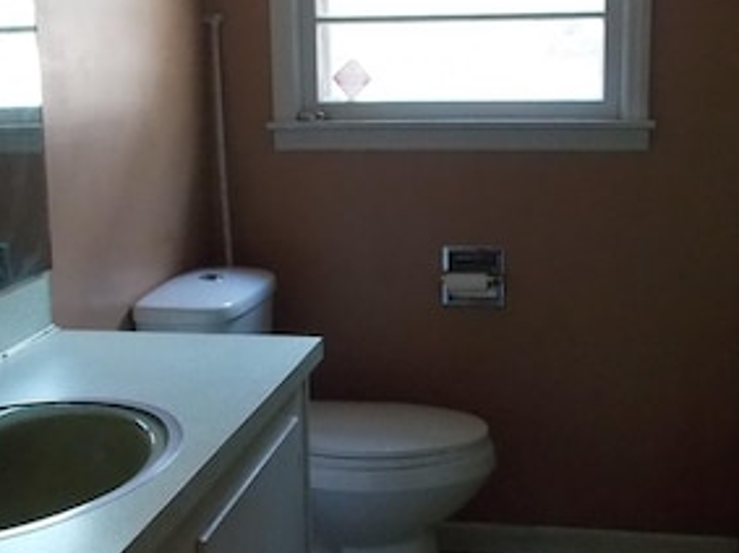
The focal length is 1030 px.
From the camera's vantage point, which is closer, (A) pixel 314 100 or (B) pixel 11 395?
(B) pixel 11 395

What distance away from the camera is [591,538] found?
2.76m

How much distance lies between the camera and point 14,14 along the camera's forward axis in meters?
1.73

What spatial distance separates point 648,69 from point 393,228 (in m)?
0.76

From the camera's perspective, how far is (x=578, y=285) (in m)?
2.63

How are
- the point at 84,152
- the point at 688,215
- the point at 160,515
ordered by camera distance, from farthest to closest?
the point at 688,215 > the point at 84,152 > the point at 160,515

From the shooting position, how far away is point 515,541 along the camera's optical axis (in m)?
2.79

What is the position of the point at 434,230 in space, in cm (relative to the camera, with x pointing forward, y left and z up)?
(267, -17, 12)

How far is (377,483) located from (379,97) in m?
1.01

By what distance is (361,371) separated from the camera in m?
2.78

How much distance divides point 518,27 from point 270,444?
1451 mm

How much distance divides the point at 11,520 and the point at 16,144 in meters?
0.66

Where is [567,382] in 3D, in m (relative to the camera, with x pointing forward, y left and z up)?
(2.69, -0.52, -0.27)

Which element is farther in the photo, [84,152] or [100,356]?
[84,152]

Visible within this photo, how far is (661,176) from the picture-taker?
100 inches

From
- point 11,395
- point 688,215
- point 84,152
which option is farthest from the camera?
point 688,215

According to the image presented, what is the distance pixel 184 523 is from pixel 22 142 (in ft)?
2.78

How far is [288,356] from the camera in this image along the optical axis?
1676 mm

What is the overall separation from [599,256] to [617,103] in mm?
390

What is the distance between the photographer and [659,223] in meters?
2.56

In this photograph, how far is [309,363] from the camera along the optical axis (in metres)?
1.71

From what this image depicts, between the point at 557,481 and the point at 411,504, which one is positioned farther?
the point at 557,481

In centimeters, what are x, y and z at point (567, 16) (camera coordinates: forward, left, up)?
(255, -50, 65)
